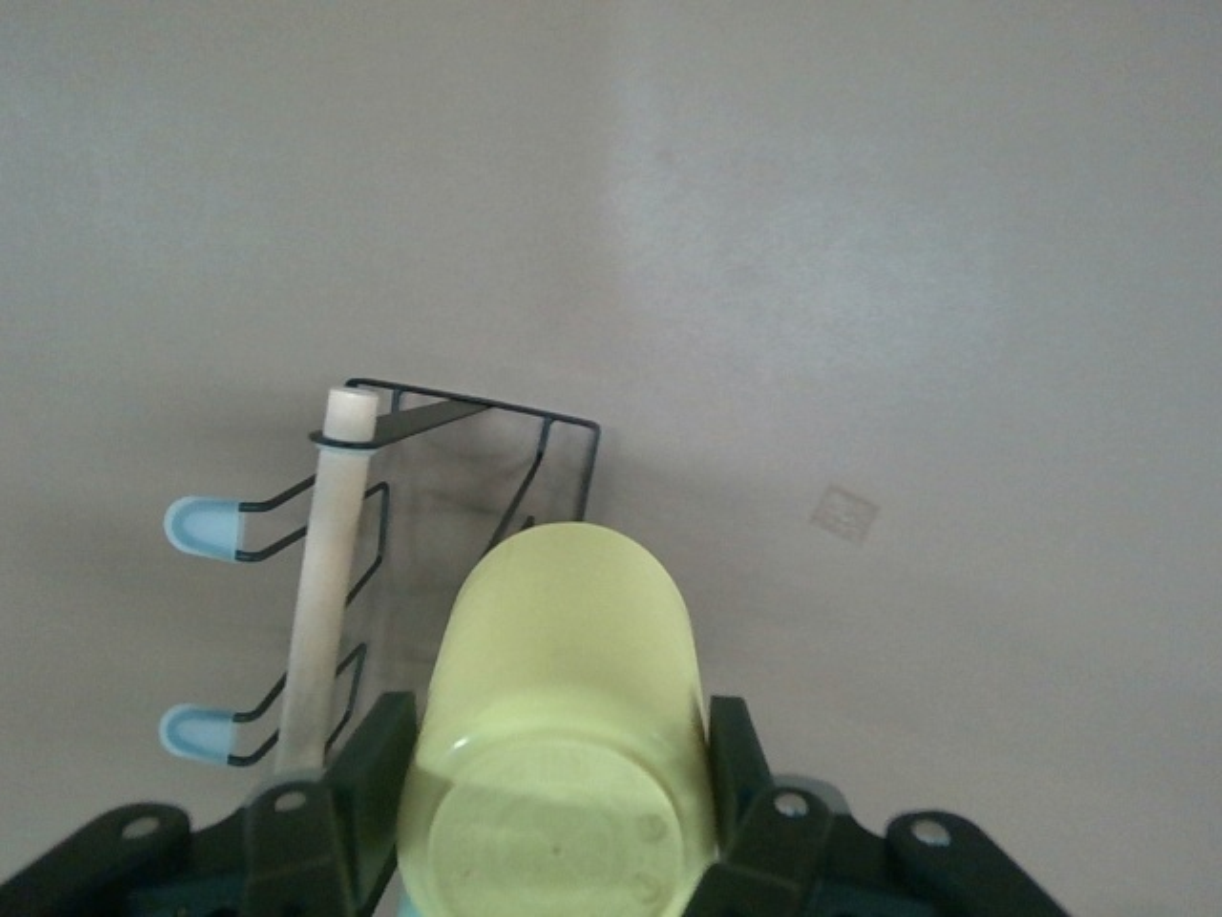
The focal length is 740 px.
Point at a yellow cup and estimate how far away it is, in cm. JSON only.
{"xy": [558, 797], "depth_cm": 12.1}
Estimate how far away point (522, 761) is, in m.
0.120
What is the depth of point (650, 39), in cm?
35.6
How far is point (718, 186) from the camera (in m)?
0.363
